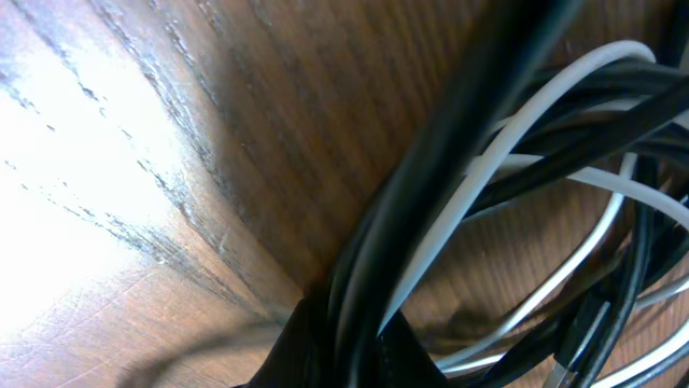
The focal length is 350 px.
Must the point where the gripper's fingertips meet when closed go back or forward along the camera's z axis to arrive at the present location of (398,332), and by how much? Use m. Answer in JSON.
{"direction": "back", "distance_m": 0.023}

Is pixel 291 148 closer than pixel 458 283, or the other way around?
pixel 291 148

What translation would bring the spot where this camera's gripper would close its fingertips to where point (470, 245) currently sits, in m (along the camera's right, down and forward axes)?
(0.036, -0.020, 0.003)

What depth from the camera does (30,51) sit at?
5.5 cm

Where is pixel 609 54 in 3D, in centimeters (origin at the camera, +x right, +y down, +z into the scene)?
(5.6, -3.0, 7.3)

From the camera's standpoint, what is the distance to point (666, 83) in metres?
0.076

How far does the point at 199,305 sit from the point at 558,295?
114 millimetres

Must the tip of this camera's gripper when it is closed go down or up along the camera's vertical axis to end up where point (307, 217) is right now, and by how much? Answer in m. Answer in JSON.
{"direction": "up", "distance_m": 0.029}

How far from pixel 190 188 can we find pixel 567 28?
0.085m

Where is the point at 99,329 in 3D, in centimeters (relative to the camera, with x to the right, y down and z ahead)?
(-6.1, 3.3, 8.5)

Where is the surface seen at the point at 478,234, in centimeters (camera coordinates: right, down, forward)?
(3.6, 1.1, 9.6)

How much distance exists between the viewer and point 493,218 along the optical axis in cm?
9.4

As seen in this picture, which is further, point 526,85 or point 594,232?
point 594,232

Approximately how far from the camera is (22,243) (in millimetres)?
70

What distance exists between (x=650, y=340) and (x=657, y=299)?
38 mm

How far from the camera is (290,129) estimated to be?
0.071 metres

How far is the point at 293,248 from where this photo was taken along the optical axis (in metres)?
0.086

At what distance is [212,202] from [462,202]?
5.3 centimetres

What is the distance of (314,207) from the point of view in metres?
0.081

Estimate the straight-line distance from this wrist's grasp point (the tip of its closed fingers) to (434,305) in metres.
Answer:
0.031

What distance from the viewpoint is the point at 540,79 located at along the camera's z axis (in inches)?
2.88

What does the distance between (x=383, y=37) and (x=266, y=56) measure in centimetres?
2.2

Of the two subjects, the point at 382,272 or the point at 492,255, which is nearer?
the point at 382,272

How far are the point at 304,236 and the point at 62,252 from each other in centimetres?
5.1

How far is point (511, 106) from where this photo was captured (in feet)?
0.241
